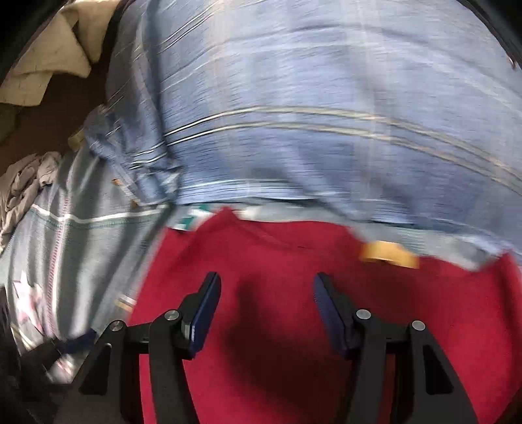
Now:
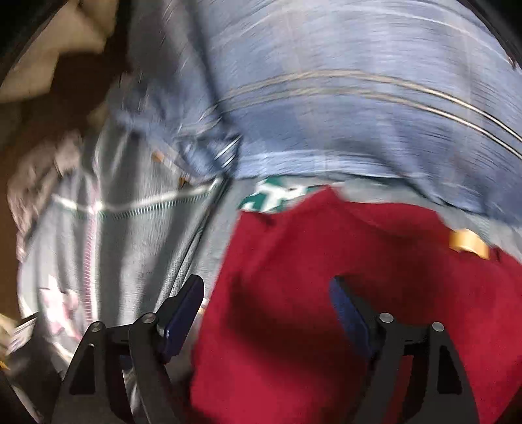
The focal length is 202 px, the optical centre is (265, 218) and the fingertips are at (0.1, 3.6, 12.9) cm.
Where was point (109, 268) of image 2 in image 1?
[69, 270]
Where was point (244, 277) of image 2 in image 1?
[162, 284]
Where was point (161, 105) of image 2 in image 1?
[123, 136]
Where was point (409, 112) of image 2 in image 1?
[308, 135]
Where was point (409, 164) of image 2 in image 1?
[318, 184]
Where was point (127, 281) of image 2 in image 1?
[82, 282]
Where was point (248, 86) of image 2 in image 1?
[185, 125]
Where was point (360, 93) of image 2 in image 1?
[265, 125]
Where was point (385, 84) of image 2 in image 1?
[287, 114]
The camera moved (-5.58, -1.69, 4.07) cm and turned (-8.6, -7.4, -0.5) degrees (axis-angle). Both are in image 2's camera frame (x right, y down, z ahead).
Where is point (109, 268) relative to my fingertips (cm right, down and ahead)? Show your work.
Same point in image 1: (69, 270)
Lens distortion: too large to triangulate
Depth: about 12.6 cm
Right of the camera: about -12.9 cm
Down from the camera: about 4.1 cm
From the fingertips = (right, down, depth) - fingertips = (-12.9, 4.1, 12.6) - (0.1, 3.6, 12.9) = (-13.0, 0.5, -0.3) cm
Would closing now pinch that exact spot? no
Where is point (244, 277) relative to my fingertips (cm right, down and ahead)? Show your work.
Same point in image 1: (162, 284)
Lens distortion: too large to triangulate
Depth: about 14.5 cm
Right of the camera: about -1.6 cm
Down from the camera: about 4.4 cm
From the fingertips = (right, down, depth) - fingertips = (-1.6, 4.4, 14.5) - (0.1, 3.6, 12.9) = (-1.7, 0.8, 1.6) cm
Would closing now pinch that exact spot? maybe
